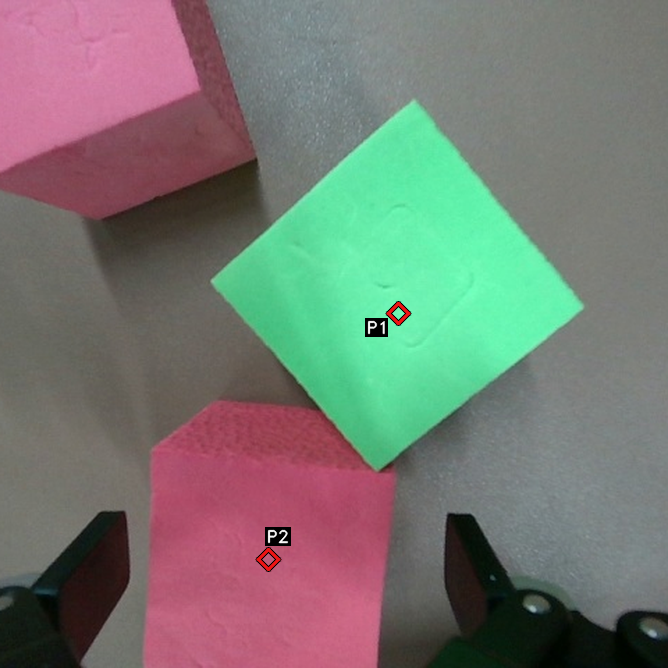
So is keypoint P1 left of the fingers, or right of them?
Right.
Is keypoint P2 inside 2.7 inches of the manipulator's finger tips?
Yes.
